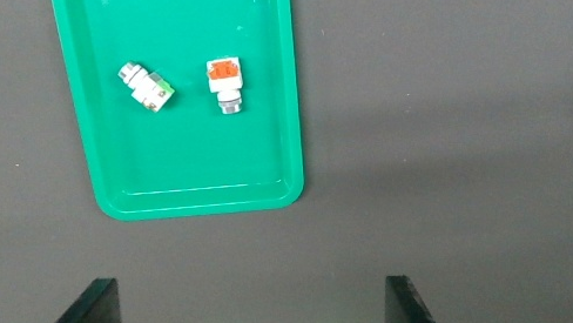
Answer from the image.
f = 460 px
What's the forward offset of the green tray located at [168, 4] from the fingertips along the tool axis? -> about 39 cm
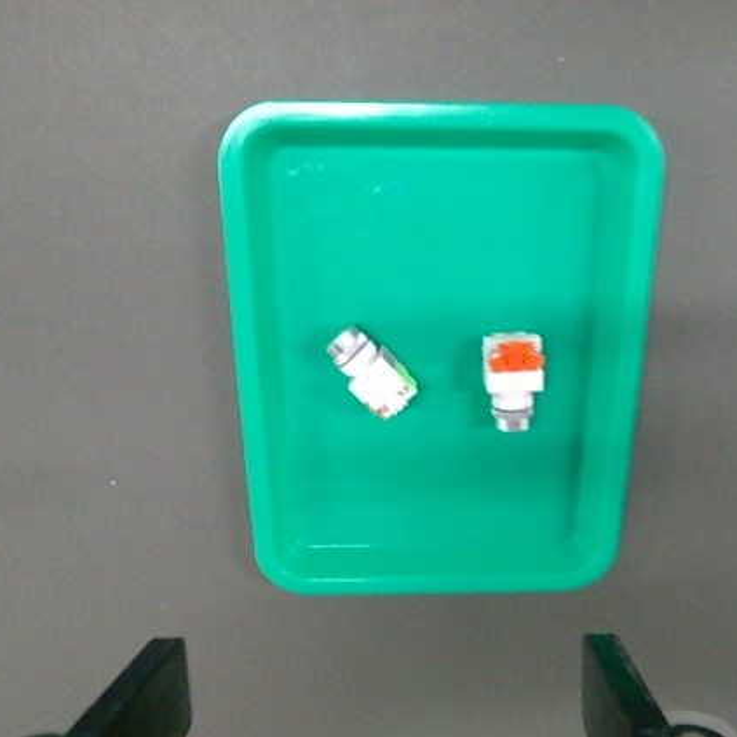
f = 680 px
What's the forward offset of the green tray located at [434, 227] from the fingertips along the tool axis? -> about 29 cm
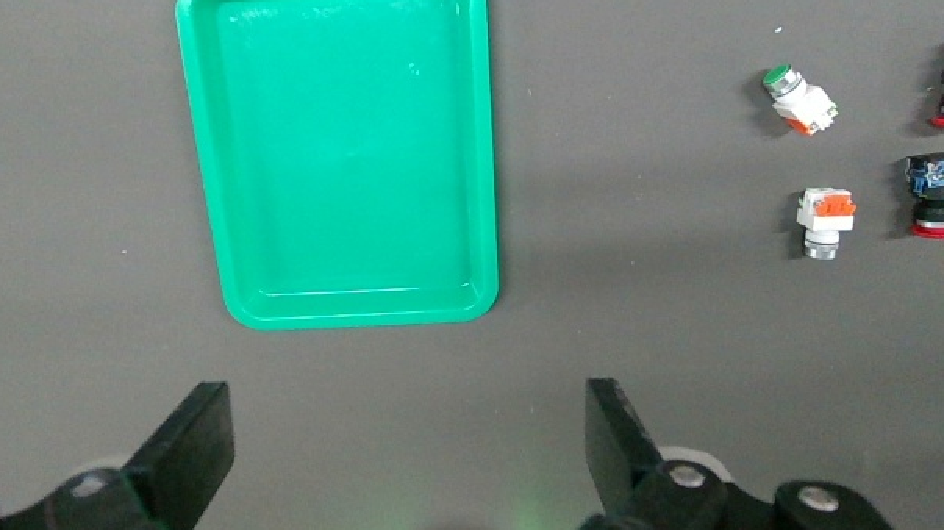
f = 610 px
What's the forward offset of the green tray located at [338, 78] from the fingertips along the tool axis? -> about 40 cm
